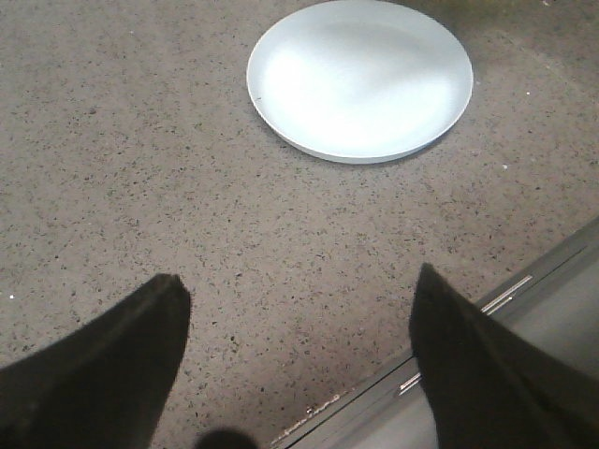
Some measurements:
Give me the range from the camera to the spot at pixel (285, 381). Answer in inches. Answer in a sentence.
Relative to the camera, the spot at pixel (285, 381) sits at a depth of 11 in.
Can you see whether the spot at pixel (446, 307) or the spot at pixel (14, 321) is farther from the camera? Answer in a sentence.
As for the spot at pixel (446, 307) and the spot at pixel (14, 321), the farther away is the spot at pixel (14, 321).
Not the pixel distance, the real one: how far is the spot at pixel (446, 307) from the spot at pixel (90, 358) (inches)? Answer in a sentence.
The direct distance between the spot at pixel (446, 307) and the spot at pixel (90, 358) works out to 3 in.
